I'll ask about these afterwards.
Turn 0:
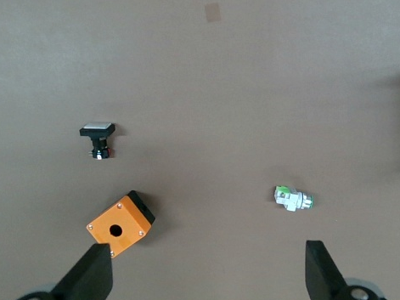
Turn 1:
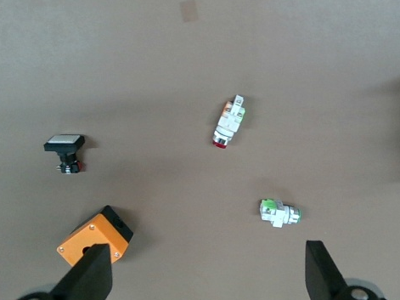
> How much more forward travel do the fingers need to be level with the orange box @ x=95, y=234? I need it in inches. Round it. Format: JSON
{"value_in": 13}
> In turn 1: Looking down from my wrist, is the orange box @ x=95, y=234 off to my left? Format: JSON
{"value": true}
